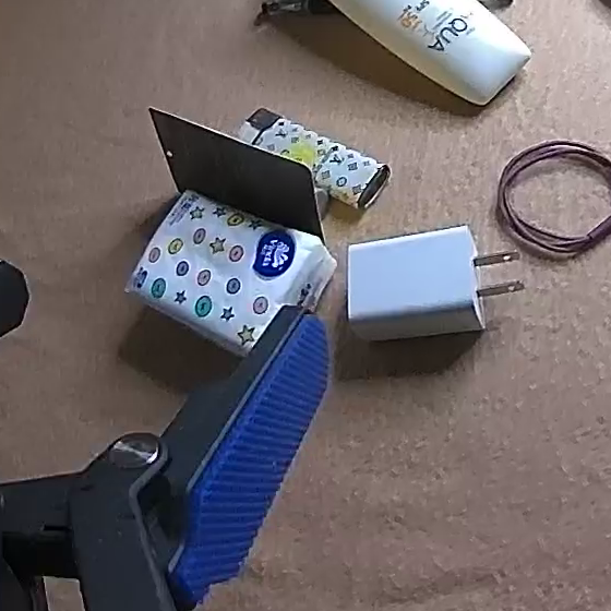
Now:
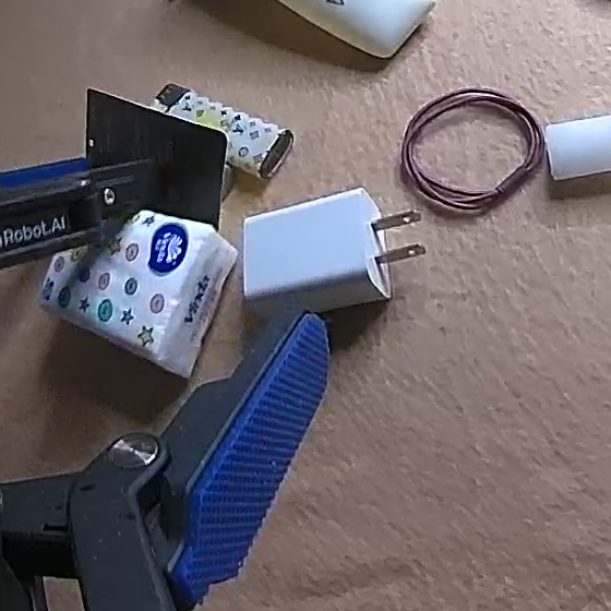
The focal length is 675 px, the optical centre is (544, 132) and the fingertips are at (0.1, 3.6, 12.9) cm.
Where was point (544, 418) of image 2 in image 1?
out of view
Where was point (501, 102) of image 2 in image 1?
[591, 155]
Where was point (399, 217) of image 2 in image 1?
[498, 256]
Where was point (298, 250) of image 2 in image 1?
[402, 278]
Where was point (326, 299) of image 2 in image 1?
[426, 326]
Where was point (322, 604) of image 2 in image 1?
[404, 610]
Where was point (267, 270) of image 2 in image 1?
[372, 295]
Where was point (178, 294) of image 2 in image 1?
[281, 298]
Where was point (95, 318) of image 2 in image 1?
[192, 312]
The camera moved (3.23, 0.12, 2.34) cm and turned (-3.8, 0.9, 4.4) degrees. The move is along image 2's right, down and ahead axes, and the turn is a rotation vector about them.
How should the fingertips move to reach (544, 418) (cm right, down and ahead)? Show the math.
Match in image 1: out of view, so can't triangulate
Depth by eye ≈ 19.5 cm
Right of the camera ≈ 0.0 cm
Down from the camera ≈ 8.8 cm
Offset = (right, down, depth) - fingertips = (0.0, 8.8, 19.5) - (0.1, 3.6, 12.9) = (-0.1, 5.2, 6.6) cm
Is that point where the fingertips would close? no
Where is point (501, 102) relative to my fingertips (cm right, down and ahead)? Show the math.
Match in image 1: (591, 155)
Lens distortion: small
Corrected for the turn = (591, 155) rotated by (3.8, -0.9, -4.4) degrees = (580, 107)
Parallax in x = 580 - 501 = 79 px
Pixels from centre = 580 - 544 = 36 px
Depth = (focal length * move right - pixels from centre * move ahead) / parallax = (675 * 3.23 - 36 * 2.34) / 79 = (2180.25 - 84.24) / 79 = 2096.01 / 79 = 26.5 cm
Right of the camera = (x - centre x) * depth / focal length = (501 - 544) * 26.5 / 675 = -1.7 cm
Down from the camera = (y - centre y) * depth / focal length = (102 - 132) * 26.5 / 675 = -1.2 cm
Offset = (right, down, depth) - fingertips = (-1.7, -1.2, 26.5) - (0.1, 3.6, 12.9) = (-1.8, -4.8, 13.6) cm
Is that point where the fingertips would close? no
